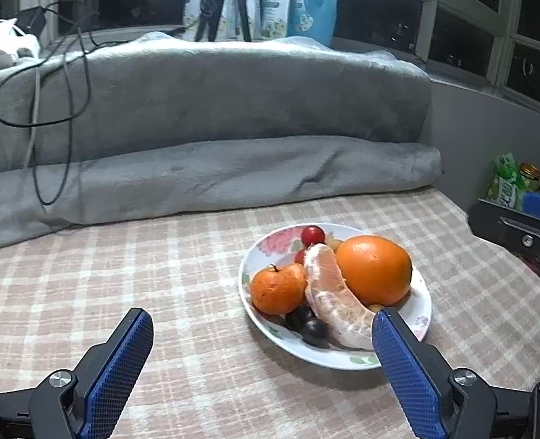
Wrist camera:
Of the spot at pixel (368, 126) and the spot at pixel (489, 323), the shallower in depth is the spot at pixel (489, 323).
Of the spot at pixel (123, 189) and the spot at pixel (27, 372), the shallower in depth is the spot at pixel (27, 372).
Of the spot at pixel (45, 50) and the spot at pixel (378, 173), the shallower in depth is the spot at pixel (378, 173).
Relative to the camera, the spot at pixel (440, 20) sits at a depth of 1208 millimeters.
A straight line from the spot at pixel (489, 323) to the spot at pixel (27, 372) would be 448 millimeters long.
The direct distance between the spot at pixel (45, 50) and the spot at pixel (368, 126) works out to 1021 millimeters.
The actual distance between the spot at pixel (440, 20) and the spot at pixel (123, 189) is close to 1621 millimeters.
